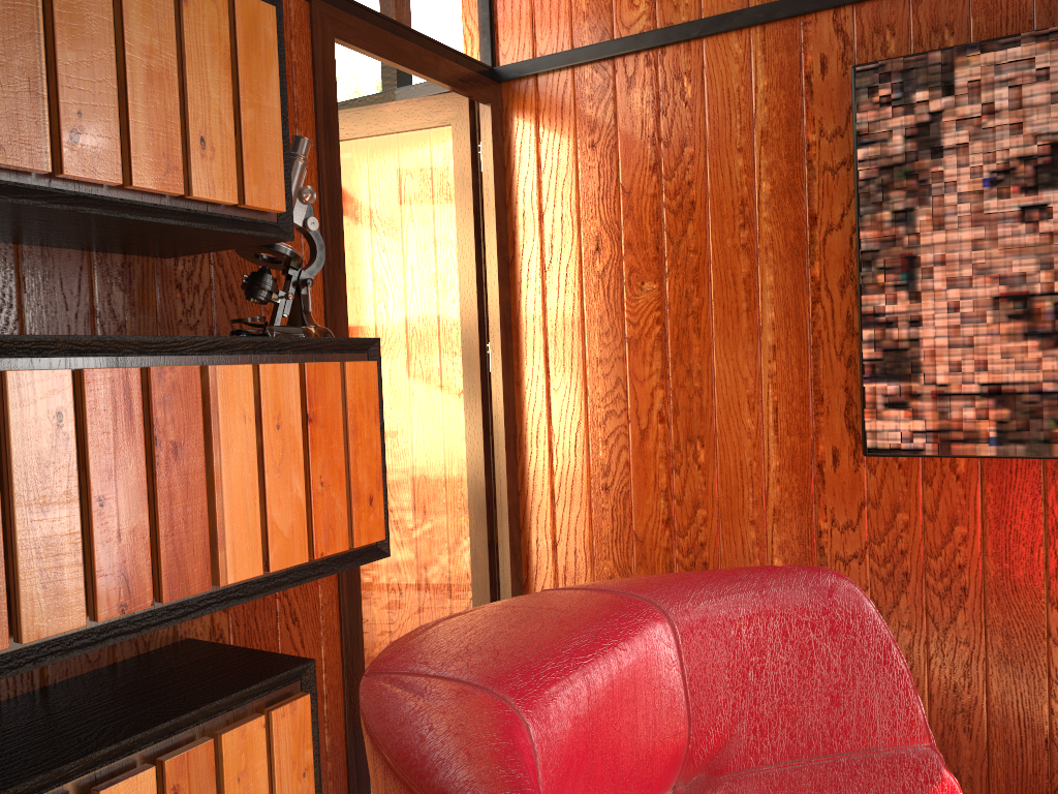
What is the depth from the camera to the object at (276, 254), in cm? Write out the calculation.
Edges: (296, 135), (296, 336)
Actual size across the view ~ 34.1 cm
Size in pixels = 336 - 135 = 201 px
Focal length ~ 920 px
Depth = focal length * actual size / size in pixels = 920 * 34.1 / 201 = 156.1 cm
